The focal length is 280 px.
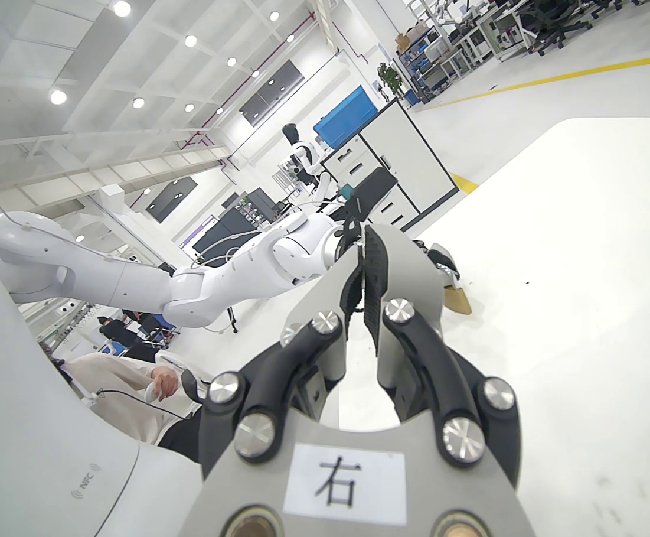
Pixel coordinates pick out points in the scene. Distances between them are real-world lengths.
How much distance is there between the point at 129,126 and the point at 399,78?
5.410 meters

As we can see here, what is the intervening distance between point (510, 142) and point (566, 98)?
21.58 inches

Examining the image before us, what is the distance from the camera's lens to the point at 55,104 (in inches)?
138.24

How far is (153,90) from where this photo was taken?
464.8cm

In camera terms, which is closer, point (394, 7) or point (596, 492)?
point (596, 492)

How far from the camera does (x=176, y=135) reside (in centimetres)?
589.7

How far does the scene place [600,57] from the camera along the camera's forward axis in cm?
198.6

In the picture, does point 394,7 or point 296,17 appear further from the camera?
point 296,17

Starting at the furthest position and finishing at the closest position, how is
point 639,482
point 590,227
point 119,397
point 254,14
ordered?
point 254,14, point 119,397, point 590,227, point 639,482

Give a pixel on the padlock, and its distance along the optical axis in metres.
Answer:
[458,299], 0.346 metres

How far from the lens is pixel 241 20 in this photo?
454.2 cm

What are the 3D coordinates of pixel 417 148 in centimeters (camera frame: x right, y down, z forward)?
(79.7, -101.0, 225.0)

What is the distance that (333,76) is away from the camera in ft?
18.670

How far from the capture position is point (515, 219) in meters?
0.391

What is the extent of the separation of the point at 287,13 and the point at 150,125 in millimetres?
3506

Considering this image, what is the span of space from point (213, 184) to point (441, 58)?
534.3 centimetres

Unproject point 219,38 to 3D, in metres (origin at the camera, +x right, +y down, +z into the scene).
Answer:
(-1.862, -4.012, 4.610)

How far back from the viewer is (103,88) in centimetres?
391.8
